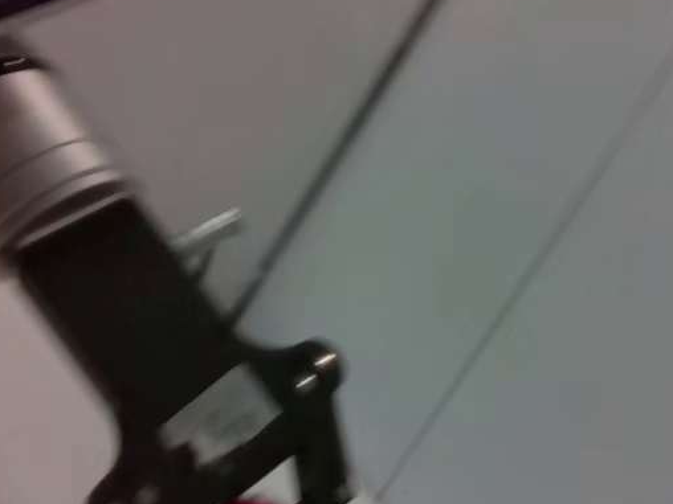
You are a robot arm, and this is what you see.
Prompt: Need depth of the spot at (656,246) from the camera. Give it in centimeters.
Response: 67.7 cm

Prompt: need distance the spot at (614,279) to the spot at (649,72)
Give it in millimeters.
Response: 184 mm

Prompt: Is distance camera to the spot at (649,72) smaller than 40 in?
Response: Yes

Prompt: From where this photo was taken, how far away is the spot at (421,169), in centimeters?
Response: 86.8 cm

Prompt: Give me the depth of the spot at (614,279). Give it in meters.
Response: 0.701 m

